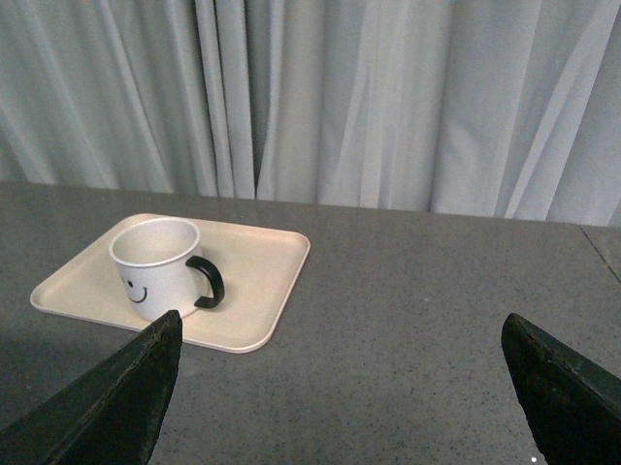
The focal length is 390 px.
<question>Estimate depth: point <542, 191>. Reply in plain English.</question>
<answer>57.6 centimeters from the camera.</answer>
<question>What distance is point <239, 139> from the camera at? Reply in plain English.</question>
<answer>I'd estimate 64.1 centimeters.</answer>
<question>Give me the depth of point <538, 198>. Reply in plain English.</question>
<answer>The camera is 58.4 centimeters from point <538, 198>.</answer>
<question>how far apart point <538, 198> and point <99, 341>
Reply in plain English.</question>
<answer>roughly 62.4 centimeters</answer>
